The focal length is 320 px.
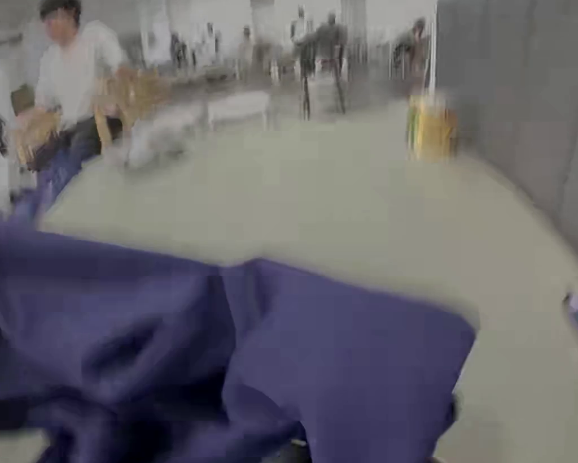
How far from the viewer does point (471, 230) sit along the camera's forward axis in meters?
0.395

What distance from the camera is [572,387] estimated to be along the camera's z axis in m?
0.181

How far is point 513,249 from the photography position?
1.149ft

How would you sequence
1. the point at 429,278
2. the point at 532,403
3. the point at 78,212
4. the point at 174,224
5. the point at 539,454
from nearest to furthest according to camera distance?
the point at 539,454 → the point at 532,403 → the point at 429,278 → the point at 174,224 → the point at 78,212

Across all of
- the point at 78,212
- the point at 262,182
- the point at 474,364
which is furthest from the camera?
the point at 78,212

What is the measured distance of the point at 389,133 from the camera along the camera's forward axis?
0.792 m

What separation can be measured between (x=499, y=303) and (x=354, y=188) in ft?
1.038

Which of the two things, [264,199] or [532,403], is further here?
[264,199]

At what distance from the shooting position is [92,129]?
4.103ft

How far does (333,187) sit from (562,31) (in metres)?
0.440

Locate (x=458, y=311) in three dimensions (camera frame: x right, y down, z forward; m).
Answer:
(0.170, 0.079, 0.286)

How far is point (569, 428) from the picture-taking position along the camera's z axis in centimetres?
15.3

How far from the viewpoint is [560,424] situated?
0.160 metres

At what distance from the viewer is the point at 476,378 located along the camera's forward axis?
0.220 m

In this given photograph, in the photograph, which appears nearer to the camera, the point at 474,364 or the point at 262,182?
the point at 474,364

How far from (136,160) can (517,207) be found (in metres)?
0.821

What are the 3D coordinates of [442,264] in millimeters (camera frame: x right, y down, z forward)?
(181, 37, 348)

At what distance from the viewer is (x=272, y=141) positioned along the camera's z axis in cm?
84.3

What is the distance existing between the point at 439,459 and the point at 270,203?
0.438 metres

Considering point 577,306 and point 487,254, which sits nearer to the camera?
point 577,306

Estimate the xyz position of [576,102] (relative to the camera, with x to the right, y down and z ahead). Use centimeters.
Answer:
(34.4, -18.3, 27.2)

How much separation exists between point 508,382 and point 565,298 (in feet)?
0.478

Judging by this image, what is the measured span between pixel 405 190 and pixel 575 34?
1.190 ft
